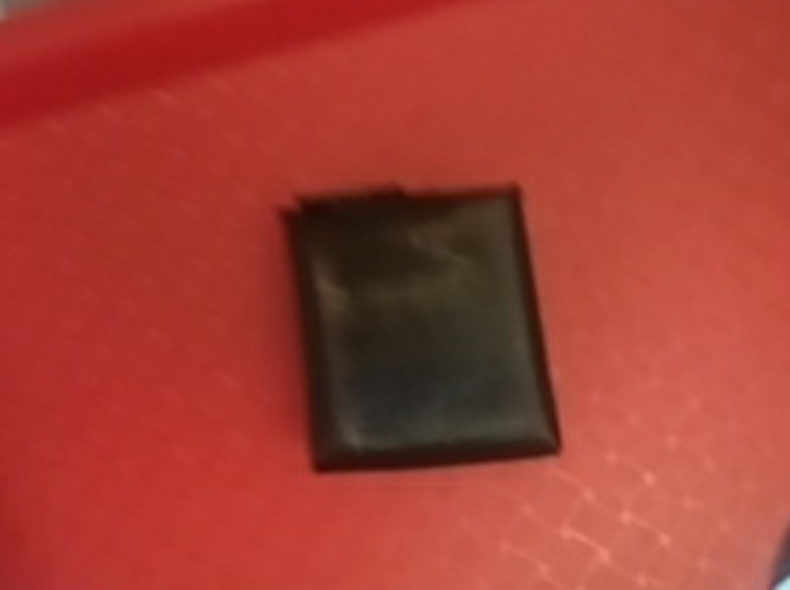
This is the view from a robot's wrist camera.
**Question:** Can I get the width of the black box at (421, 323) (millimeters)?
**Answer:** ~42 mm

